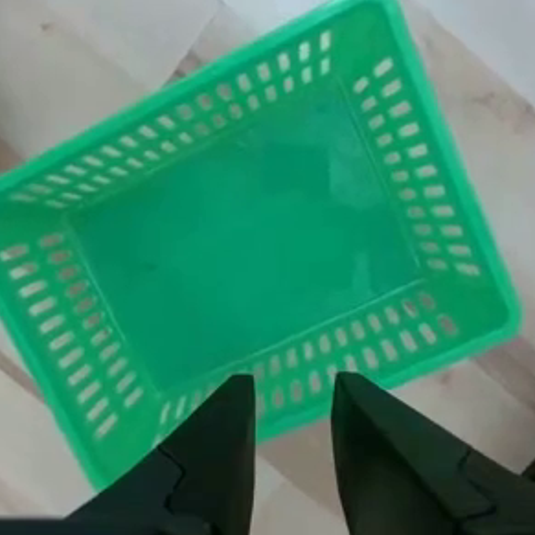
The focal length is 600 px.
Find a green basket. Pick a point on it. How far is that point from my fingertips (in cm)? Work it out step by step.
Where the fingertips would meet: at (296, 401), depth: about 10.9 cm
Green basket: at (245, 232), depth: about 24.5 cm
Forward = object depth - fingertip depth = 24.5 - 10.9 = 13.6 cm
Right of the fingertips: about -0.8 cm
Down from the fingertips: about -4.6 cm
Distance = sqrt(forward^2 + right^2 + down^2) = sqrt(13.6^2 + (-0.8)^2 + (-4.6)^2) = 14.4 cm
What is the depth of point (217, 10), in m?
0.229
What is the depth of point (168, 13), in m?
0.231
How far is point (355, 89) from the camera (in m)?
0.224
